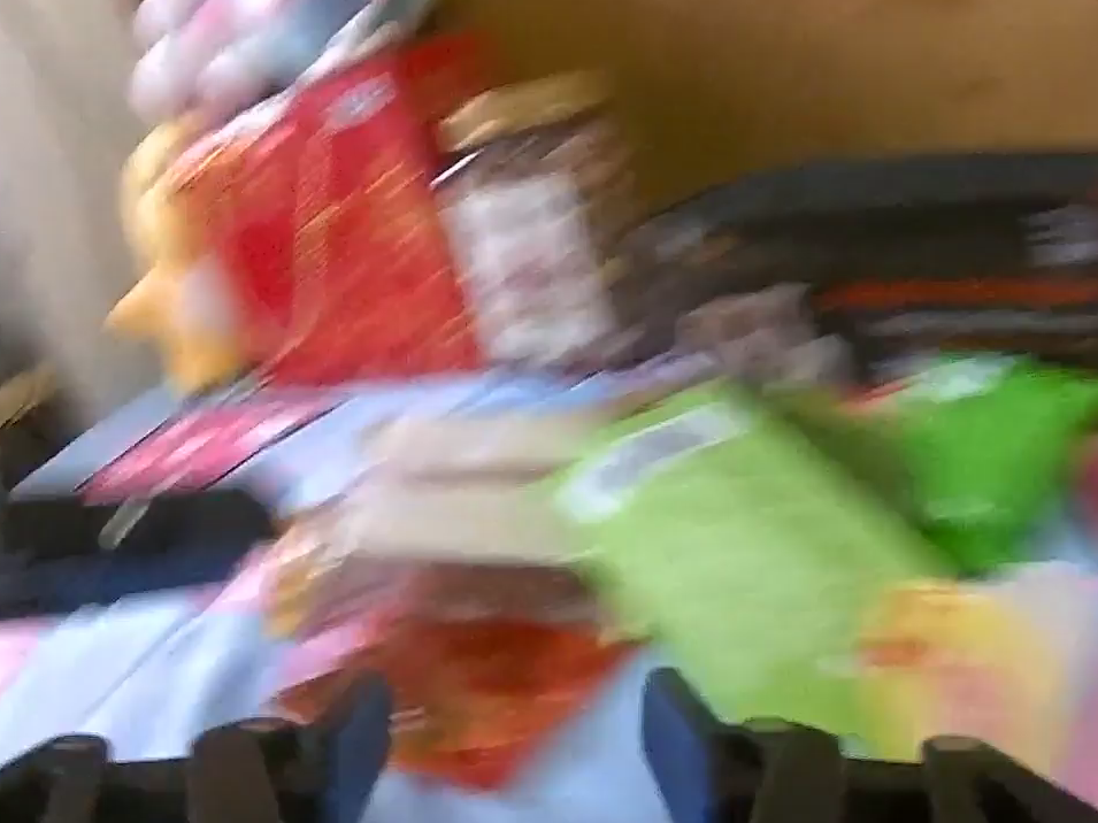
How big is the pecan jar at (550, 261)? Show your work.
Real size ~ 14.8 cm
Endpoints: (515, 86), (571, 367)
Apparent size = sqrt((571 - 515)**2 + (367 - 86)**2) = 287 px
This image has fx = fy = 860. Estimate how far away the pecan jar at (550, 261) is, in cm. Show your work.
Distance = focal length * real size / apparent size = 860 * 14.8 / 287 = 44.3 cm
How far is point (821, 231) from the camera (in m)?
0.266
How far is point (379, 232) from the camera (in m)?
0.477
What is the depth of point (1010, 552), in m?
0.208
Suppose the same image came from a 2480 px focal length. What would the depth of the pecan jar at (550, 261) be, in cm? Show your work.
Distance = focal length * real size / apparent size = 2480 * 14.8 / 287 = 127.9 cm
